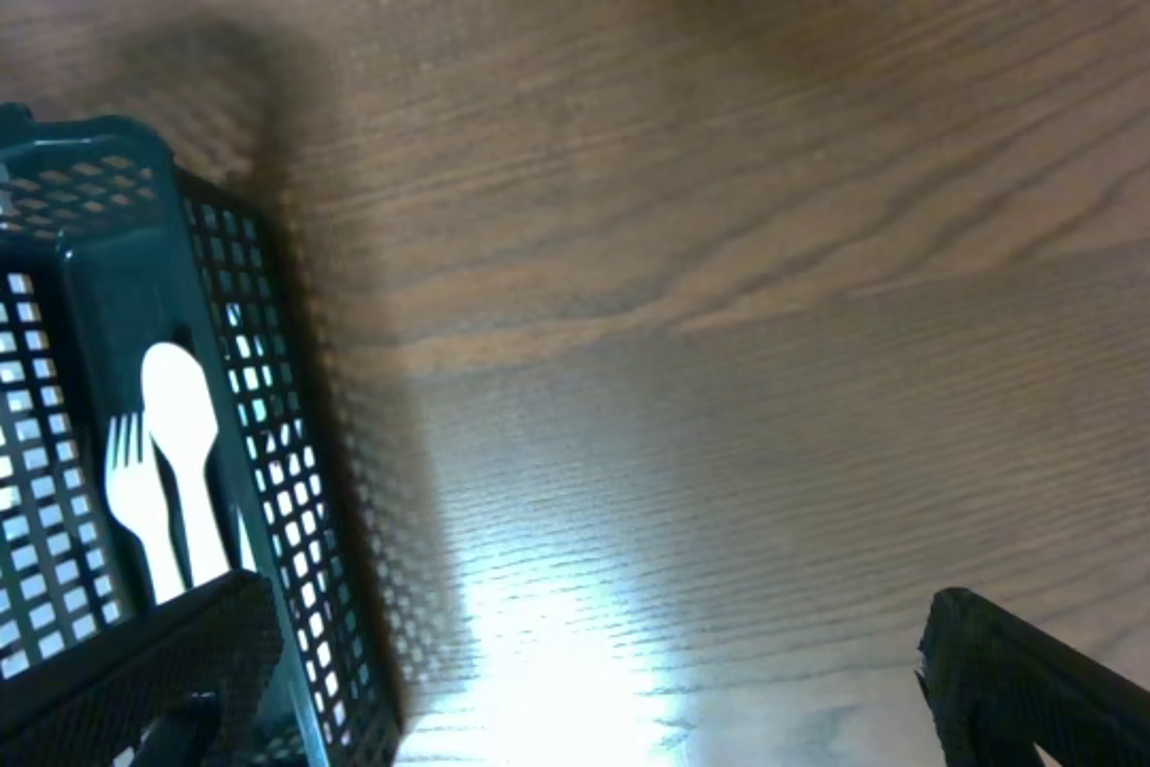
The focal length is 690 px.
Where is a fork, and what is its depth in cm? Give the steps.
Pixel: (139, 508)
Edges: (113, 516), (167, 503)
Size in pixels = sqrt((167 - 113)^2 + (516 - 503)^2) = 56 px
True size ≈ 2.6 cm
Depth = focal length * true size / size in pixels = 690 * 2.6 / 56 = 32.0 cm
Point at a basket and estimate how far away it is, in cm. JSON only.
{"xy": [96, 256], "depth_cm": 30.8}
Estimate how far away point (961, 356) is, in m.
0.292
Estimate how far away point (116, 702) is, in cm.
6.7
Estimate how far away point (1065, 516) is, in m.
0.295
